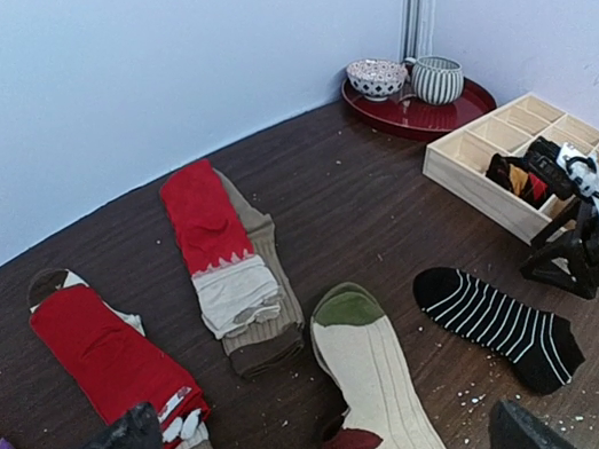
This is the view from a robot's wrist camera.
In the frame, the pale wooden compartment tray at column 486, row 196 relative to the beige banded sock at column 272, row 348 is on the right.
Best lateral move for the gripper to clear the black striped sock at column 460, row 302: left.
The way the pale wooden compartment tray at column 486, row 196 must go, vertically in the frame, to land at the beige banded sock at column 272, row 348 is down.
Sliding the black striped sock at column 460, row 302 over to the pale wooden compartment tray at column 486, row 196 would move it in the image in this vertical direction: up.
